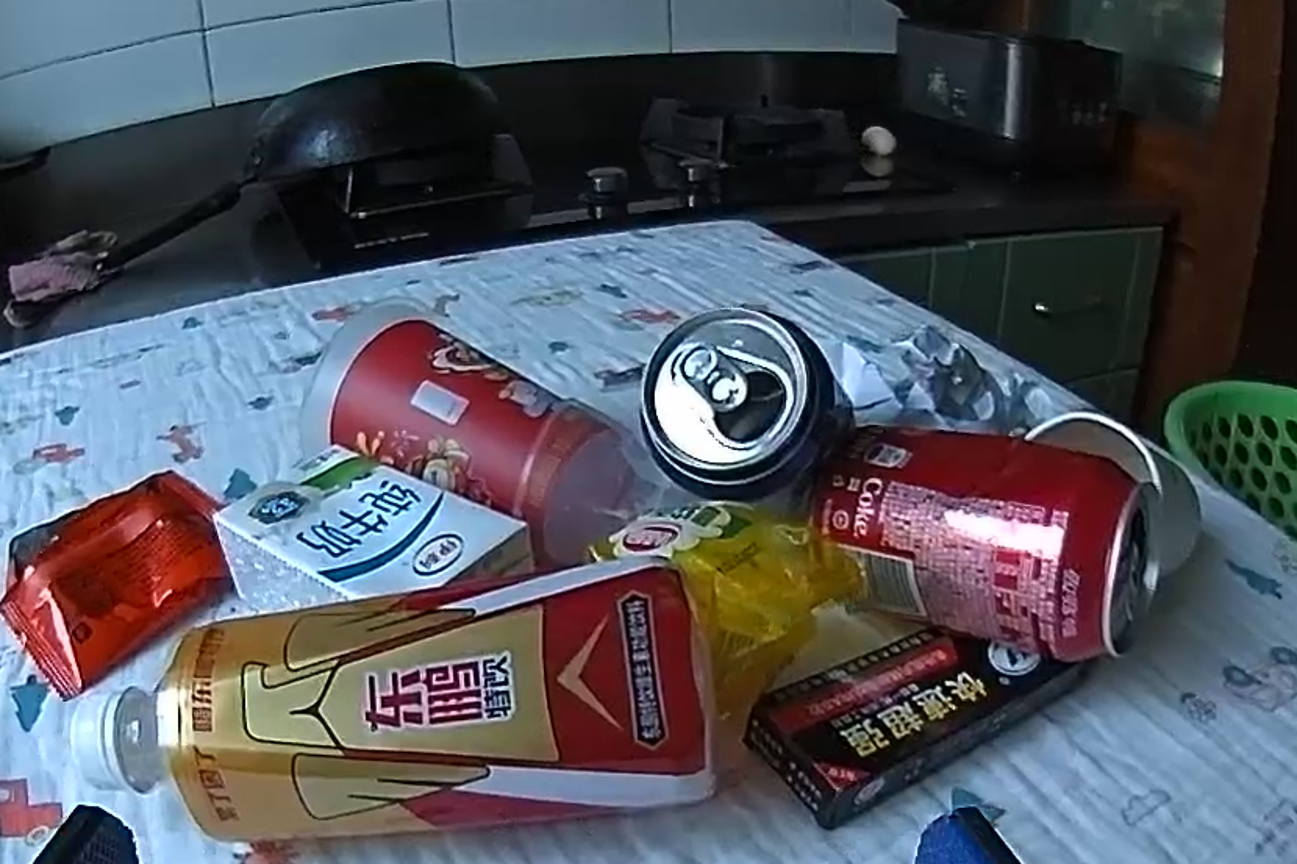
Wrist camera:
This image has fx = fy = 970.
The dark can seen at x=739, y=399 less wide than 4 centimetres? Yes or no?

no

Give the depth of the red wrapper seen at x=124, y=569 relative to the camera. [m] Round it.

Depth: 0.38 metres.

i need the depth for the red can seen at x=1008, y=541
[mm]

Roughly 261 millimetres.

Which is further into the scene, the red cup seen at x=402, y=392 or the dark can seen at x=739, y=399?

The red cup lies farther out.

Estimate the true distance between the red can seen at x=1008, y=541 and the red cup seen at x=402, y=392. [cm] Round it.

The distance is about 23 centimetres.

